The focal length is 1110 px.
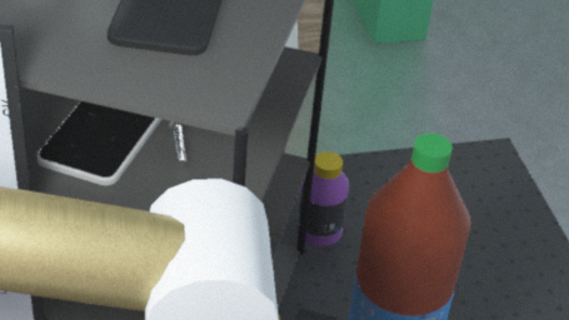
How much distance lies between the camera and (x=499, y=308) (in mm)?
1184

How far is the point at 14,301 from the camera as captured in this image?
2.958ft

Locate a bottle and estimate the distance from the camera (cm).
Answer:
(327, 200), 118.8 cm

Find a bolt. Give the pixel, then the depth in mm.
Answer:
[179, 141], 924 mm

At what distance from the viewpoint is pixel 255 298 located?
24.06 inches

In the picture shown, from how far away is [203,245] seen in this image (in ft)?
2.025

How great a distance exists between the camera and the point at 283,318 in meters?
1.151

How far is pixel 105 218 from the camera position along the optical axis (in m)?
0.614

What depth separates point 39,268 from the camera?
0.595 meters

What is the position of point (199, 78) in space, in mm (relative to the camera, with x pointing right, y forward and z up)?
(-61, 792, 58)

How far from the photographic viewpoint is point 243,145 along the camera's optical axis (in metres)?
0.755
